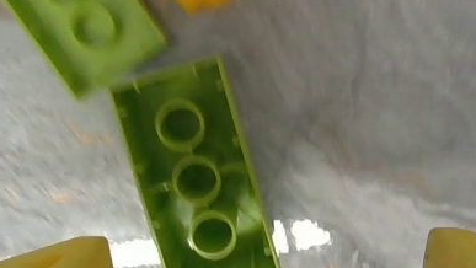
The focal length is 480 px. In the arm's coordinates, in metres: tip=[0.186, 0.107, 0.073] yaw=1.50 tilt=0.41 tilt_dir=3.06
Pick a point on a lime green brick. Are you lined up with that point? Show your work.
Lime green brick: pixel (193, 178)
Spot straight below the gripper: (265, 189)
Error right in the image ~ -0.020 m
Error up in the image ~ 0.005 m
Image right, in the arm's axes = (cos(yaw), sin(yaw)) = (cos(1.50), sin(1.50)) = (0.071, 0.997)
Image up, in the arm's axes = (-sin(yaw), cos(yaw)) = (-0.997, 0.071)
Move = error right * image right + error up * image up = -0.020 * (0.071, 0.997) + 0.005 * (-0.997, 0.071) = (-0.006, -0.020) m
Goal = tip + move = (0.186, 0.107) + (-0.006, -0.020) = (0.180, 0.087) m
Length of the move = sqrt((-0.006)**2 + (-0.020)**2) = 0.021 m
Lined up (within 0.02 m)? 0.021 >= 0.02, so no
